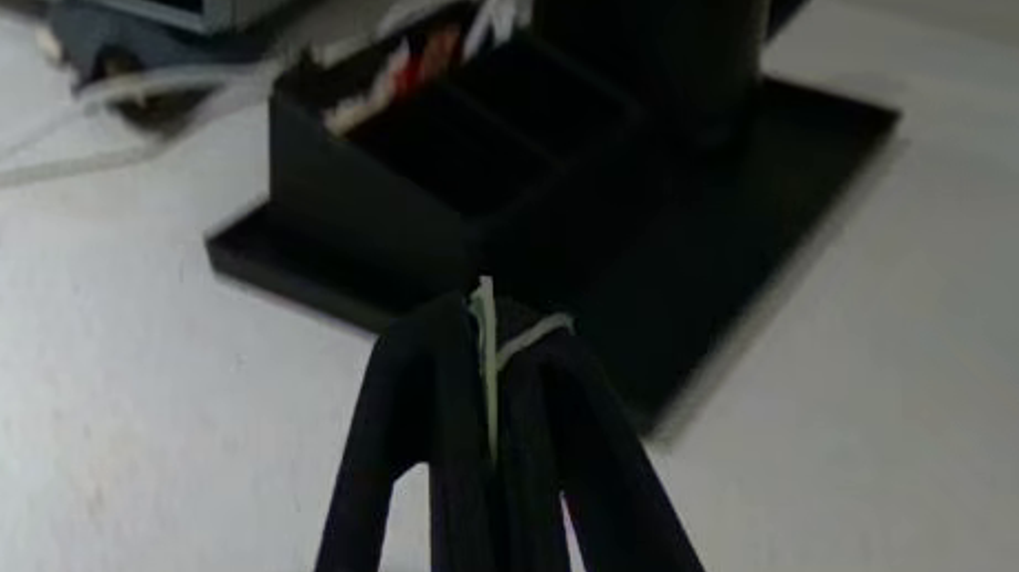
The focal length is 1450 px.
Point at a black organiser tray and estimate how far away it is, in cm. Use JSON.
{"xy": [653, 232], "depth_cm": 74.3}
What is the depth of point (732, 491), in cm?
59.1
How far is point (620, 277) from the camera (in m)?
0.708
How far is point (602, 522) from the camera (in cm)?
10.8
